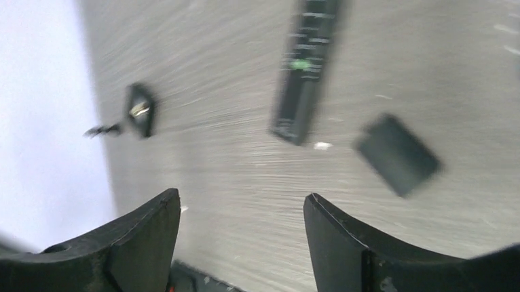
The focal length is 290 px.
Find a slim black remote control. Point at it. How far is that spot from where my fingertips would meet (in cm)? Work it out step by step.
Where the fingertips would meet: at (241, 196), depth ≈ 14.9 cm
Slim black remote control: at (312, 37), depth ≈ 24.1 cm
Ahead = object depth - fingertip depth = 24.1 - 14.9 = 9.2 cm
Right of the fingertips ≈ 5.7 cm
Down from the fingertips ≈ -12.1 cm
Total distance = sqrt(ahead^2 + right^2 + down^2) = sqrt(9.2^2 + 5.7^2 + (-12.1)^2) = 16.2 cm
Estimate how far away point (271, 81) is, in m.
0.298
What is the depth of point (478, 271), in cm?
4.1
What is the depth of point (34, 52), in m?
0.665
